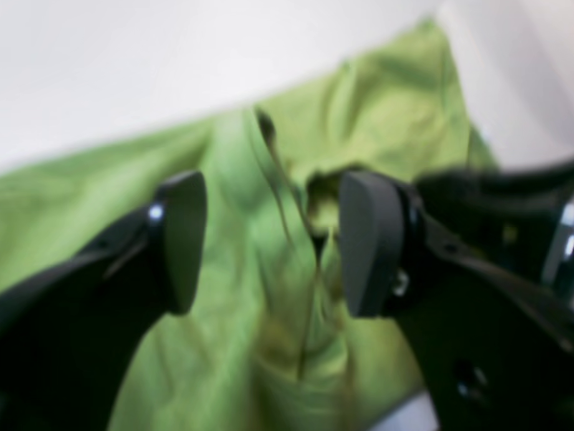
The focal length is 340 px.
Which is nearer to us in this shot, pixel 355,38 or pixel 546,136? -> pixel 355,38
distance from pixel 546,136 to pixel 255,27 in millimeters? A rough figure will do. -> 317
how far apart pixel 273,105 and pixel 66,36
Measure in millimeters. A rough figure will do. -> 155
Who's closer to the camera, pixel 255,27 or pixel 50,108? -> pixel 50,108
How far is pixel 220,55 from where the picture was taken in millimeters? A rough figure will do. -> 266
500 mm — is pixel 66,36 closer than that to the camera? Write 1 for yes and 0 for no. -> 1
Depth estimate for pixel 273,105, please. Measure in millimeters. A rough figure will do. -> 260
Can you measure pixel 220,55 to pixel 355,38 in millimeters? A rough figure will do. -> 128
